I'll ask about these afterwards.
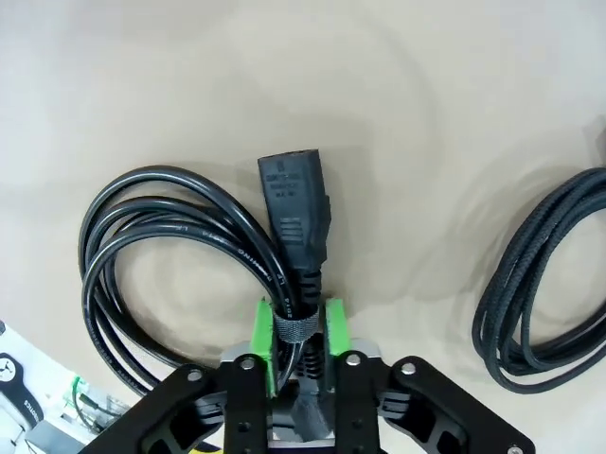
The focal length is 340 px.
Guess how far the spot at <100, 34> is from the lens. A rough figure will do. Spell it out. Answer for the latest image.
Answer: Twelve centimetres
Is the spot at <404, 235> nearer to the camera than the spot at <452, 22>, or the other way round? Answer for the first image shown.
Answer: The spot at <452, 22>
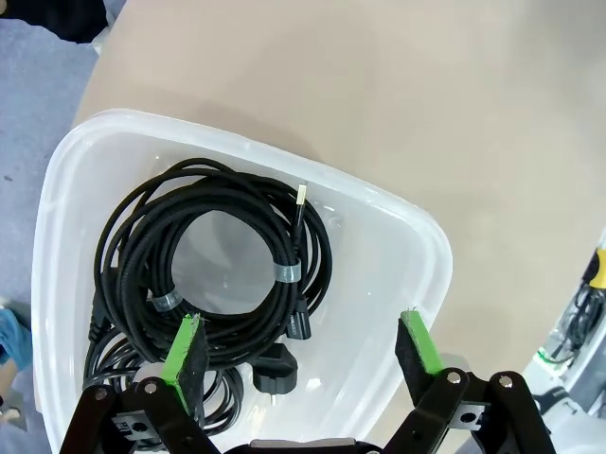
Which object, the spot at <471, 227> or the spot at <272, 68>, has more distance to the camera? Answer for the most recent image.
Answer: The spot at <471, 227>
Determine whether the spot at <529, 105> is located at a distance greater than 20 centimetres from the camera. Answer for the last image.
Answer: Yes
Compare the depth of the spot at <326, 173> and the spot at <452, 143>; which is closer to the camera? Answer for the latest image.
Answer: The spot at <326, 173>
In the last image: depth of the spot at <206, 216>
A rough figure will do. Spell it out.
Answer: Twenty-five centimetres
